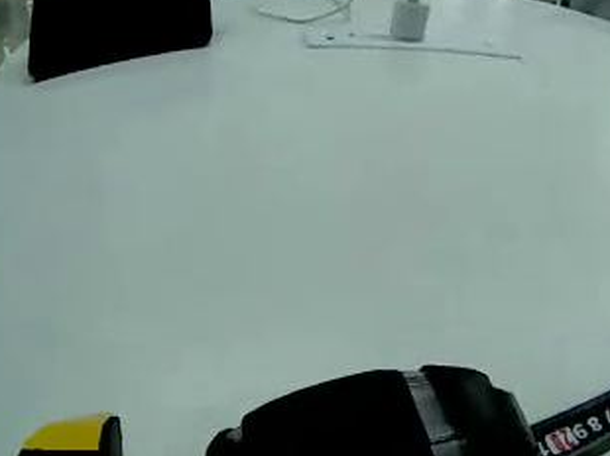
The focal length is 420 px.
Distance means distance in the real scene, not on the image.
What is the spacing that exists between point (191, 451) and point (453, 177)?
230 mm

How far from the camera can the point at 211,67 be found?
398 mm

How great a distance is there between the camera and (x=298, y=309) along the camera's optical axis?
19.4 centimetres

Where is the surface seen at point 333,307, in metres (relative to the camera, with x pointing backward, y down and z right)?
(-0.195, 0.037, 0.013)

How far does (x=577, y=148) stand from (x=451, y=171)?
0.151 metres

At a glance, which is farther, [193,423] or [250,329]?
[250,329]

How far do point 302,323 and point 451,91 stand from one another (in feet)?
0.980

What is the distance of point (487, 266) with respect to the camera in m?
0.213

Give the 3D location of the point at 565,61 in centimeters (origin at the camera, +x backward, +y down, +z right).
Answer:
(-51.4, -25.8, 38.8)

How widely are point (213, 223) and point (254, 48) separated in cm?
28.9

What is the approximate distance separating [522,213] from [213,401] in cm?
21.5

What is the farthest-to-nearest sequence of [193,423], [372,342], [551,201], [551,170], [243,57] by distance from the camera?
1. [243,57]
2. [551,170]
3. [551,201]
4. [372,342]
5. [193,423]

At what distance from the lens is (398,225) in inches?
9.34

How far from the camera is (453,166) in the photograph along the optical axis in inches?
11.15

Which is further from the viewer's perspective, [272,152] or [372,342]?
[272,152]

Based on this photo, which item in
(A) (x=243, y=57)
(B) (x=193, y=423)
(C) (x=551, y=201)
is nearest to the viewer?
(B) (x=193, y=423)

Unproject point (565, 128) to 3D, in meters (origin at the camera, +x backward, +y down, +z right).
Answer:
(-0.344, -0.098, 0.251)

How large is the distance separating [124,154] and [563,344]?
303mm

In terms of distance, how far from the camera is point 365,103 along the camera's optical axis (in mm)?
347

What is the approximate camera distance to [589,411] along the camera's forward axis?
13.8cm

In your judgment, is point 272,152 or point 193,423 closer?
point 193,423

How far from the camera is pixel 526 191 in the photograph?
264 millimetres

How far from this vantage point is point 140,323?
0.186 metres
